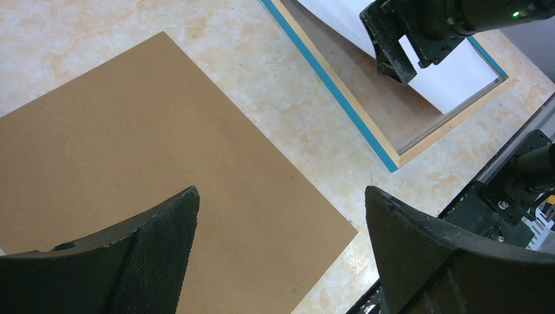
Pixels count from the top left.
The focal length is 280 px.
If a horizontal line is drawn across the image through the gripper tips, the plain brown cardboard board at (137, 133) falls above it.
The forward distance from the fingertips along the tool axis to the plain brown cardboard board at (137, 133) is 17.7 cm.
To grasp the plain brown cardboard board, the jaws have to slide left.
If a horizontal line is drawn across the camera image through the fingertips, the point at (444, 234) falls below it.
